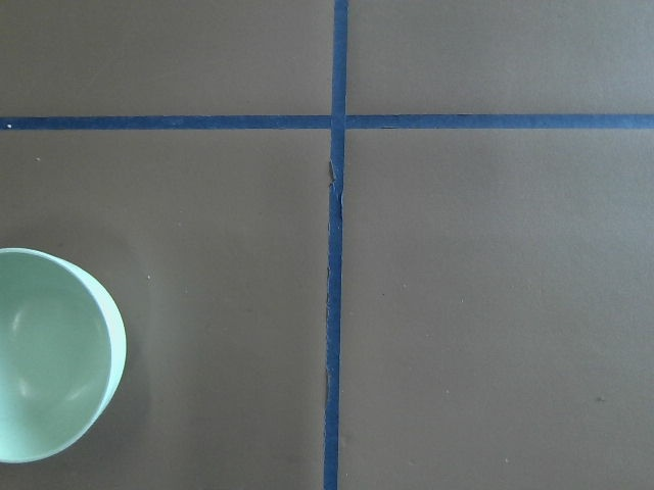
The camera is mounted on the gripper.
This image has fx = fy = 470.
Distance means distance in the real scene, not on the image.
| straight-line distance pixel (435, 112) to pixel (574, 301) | 165 millimetres |
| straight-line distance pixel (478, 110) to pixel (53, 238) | 329 millimetres |
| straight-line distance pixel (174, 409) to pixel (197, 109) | 223 millimetres |
